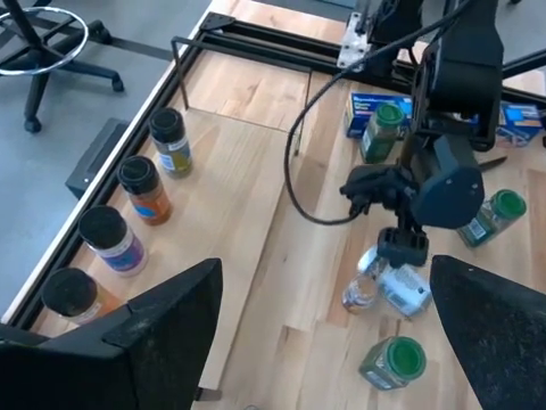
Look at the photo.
Query: I want to know how far the orange-labelled jar at pixel <139, 177> is from the camera. Reply in plain English.
Result: Measured from the camera, the orange-labelled jar at pixel <139, 177> is 43.0 centimeters away.
Query: Jaw opening for the orange-labelled jar at pixel <139, 177>? Reply in plain English.
Result: The physical width of the orange-labelled jar at pixel <139, 177> comes out to 4.0 centimeters.
Query: How wide is the cap at pixel <71, 286>, for grasping purposes? Reply in plain English.
Result: The cap at pixel <71, 286> is roughly 4.8 centimeters across.
